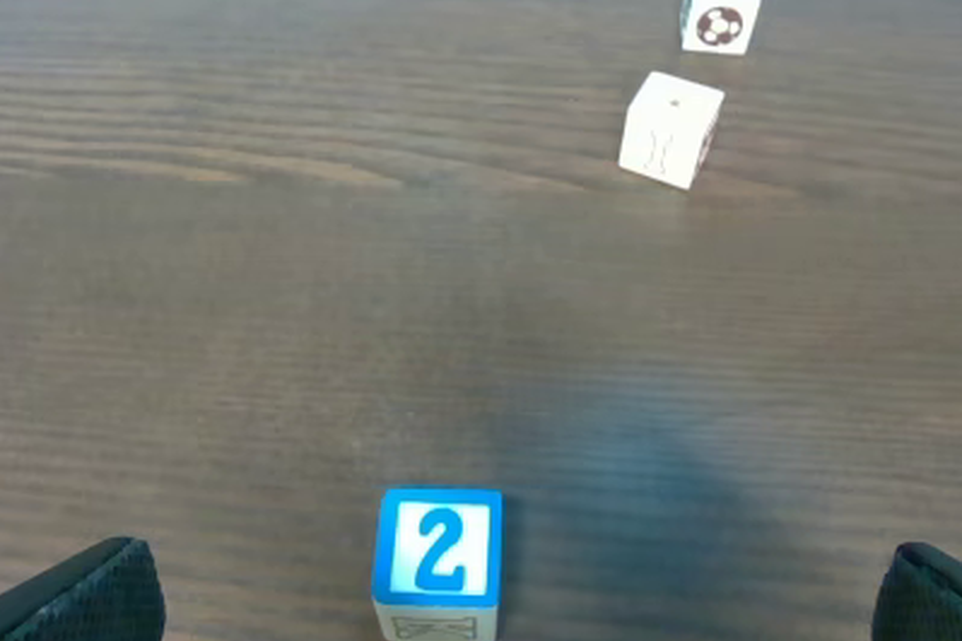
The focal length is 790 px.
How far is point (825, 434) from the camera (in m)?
0.24
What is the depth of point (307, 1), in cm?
39.3
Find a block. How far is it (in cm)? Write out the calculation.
Pixel: (440, 521)
Edge pixels: (375, 563), (500, 569)
Apparent size = sqrt((500 - 375)^2 + (569 - 563)^2) = 125 px
Real size: about 2.9 cm
Depth = focal length * real size / apparent size = 790 * 2.9 / 125 = 18.3 cm
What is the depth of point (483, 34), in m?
0.38
